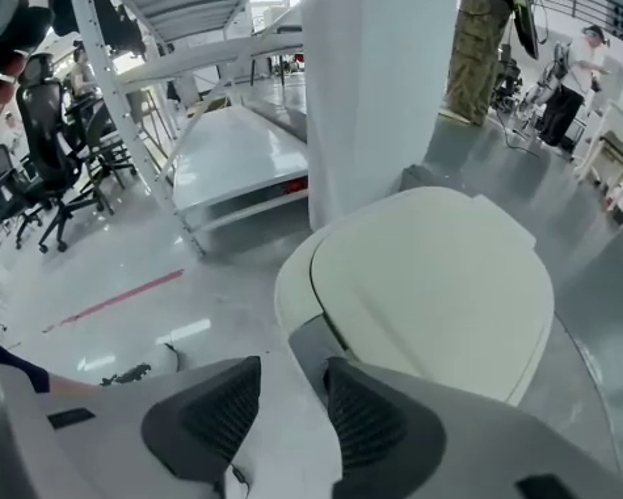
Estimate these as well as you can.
What is the depth value of the point at (411, 247)?
Answer:
15 centimeters
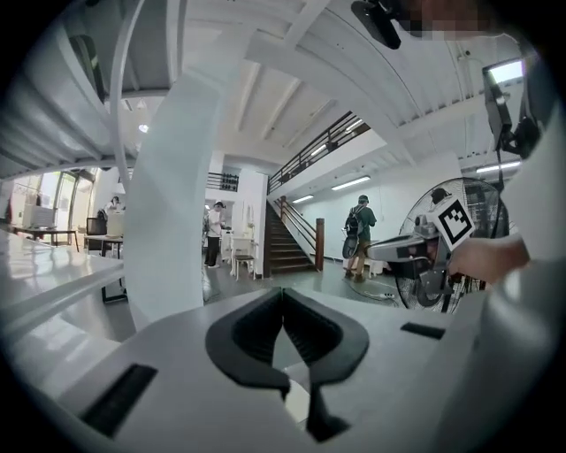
What is the depth value of the staircase located at (287, 248)?
Answer:
381 centimeters
